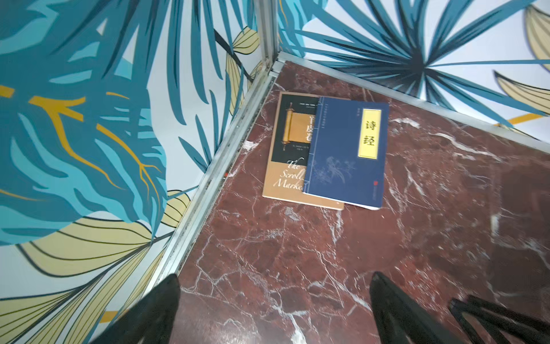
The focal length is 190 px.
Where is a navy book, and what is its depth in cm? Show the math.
Position in the image: (344, 171)
Edges: (342, 201), (352, 100)
Span in pixels = sqrt((352 - 342)**2 + (201 - 100)**2) = 101 px
Real span ~ 18.4 cm
Distance = focal length * real span / span in pixels = 190 * 18.4 / 101 = 34.6 cm
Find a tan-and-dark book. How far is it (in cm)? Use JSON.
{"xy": [296, 108], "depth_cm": 39.0}
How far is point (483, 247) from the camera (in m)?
0.32
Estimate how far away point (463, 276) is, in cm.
31.4
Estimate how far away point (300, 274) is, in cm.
32.7
